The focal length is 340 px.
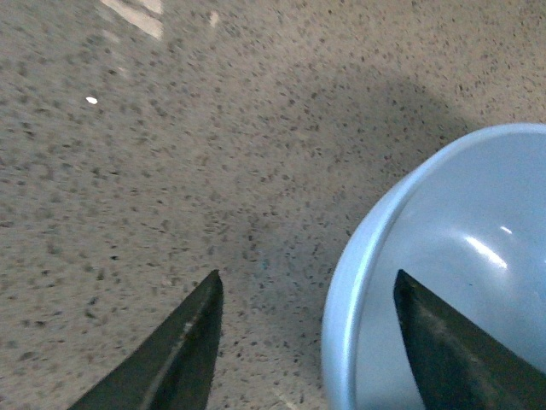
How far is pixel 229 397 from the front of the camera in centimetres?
11.9

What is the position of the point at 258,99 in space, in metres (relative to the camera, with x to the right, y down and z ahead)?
(-0.006, -0.045, 0.139)

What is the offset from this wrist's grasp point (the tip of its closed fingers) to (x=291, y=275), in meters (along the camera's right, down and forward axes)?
(-0.002, 0.004, 0.029)

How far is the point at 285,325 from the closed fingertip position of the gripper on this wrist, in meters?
0.03

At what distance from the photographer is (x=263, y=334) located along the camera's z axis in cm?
12.5

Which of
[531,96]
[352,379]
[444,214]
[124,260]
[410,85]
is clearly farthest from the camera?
[531,96]

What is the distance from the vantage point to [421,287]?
8.9 centimetres

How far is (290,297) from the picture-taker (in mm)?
130

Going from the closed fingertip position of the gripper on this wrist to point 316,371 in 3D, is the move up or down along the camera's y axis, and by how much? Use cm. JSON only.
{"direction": "down", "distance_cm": 4.0}

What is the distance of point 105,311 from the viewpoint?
112 mm

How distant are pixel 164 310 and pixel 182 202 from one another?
38 millimetres

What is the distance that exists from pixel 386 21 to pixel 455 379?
6.23 inches

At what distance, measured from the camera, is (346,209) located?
14.1 centimetres

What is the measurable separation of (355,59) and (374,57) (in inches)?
0.42

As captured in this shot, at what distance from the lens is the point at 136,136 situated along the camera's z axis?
12.3cm

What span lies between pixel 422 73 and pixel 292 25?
0.07m

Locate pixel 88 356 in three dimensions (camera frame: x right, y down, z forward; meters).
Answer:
(-0.059, 0.047, 0.108)

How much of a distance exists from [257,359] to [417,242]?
0.250ft

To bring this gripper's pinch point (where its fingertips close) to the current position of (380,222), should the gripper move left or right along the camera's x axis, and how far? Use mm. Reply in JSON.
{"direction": "right", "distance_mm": 17}

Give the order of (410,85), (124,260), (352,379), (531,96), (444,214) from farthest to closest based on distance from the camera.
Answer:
1. (531,96)
2. (410,85)
3. (444,214)
4. (124,260)
5. (352,379)

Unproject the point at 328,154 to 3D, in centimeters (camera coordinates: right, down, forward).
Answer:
(2.3, -2.3, 14.3)

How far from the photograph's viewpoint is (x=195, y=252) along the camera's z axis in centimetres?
12.2

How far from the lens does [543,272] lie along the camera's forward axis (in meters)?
0.15

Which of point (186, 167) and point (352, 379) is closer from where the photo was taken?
point (352, 379)

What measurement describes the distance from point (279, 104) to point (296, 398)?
0.11m

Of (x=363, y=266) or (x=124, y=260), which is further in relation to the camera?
(x=124, y=260)

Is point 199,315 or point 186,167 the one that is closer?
point 199,315
